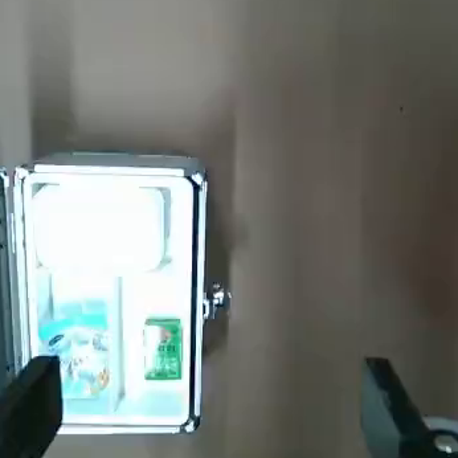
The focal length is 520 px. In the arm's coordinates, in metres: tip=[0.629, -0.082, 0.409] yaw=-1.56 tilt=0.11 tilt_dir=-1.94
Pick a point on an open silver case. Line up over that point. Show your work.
Open silver case: at (114, 291)
Going straight down, the gripper lands at: (202, 201)
Gap right in the image: about -0.085 m
Gap up in the image: about -0.090 m
Image right, in the arm's axes = (cos(yaw), sin(yaw)) = (cos(-1.56), sin(-1.56)) = (0.011, -1.000)
Image up, in the arm's axes = (-sin(yaw), cos(yaw)) = (1.000, 0.011)
Move = gap right * image right + gap up * image up = -0.085 * (0.011, -1.000) + (-0.090) * (1.000, 0.011) = (-0.091, 0.084) m
New position = tip + move = (0.629, -0.082) + (-0.091, 0.084) = (0.538, 0.002) m
Distance to move = sqrt((-0.091)^2 + 0.084^2) = 0.124 m
Lined up before moving (within 0.02 m)? 0.124 >= 0.02, so no
